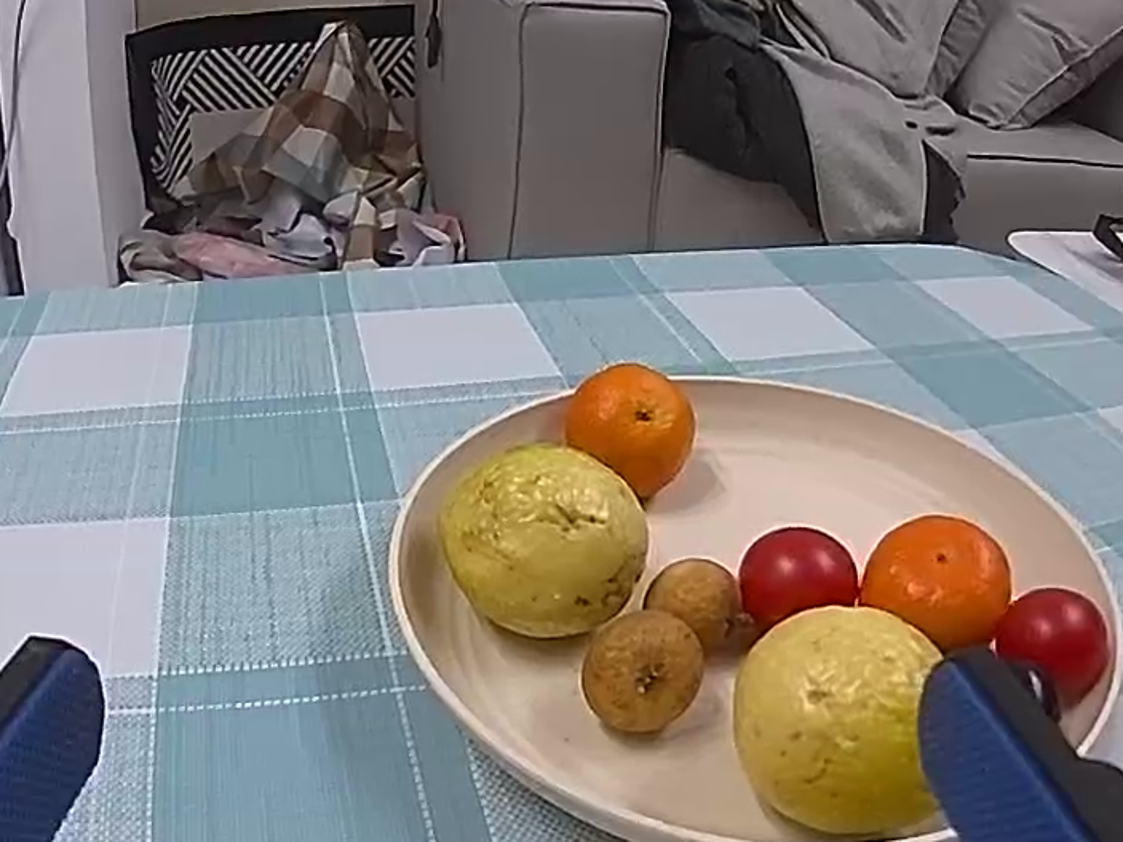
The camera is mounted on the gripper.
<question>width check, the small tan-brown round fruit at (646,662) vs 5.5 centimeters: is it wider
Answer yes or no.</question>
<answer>no</answer>
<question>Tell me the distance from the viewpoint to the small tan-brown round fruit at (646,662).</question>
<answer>Estimated at 0.210 meters.</answer>
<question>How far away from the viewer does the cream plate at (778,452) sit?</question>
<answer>Approximately 0.326 meters.</answer>
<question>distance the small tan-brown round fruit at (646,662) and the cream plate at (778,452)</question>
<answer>Best guess: 0.137 meters.</answer>
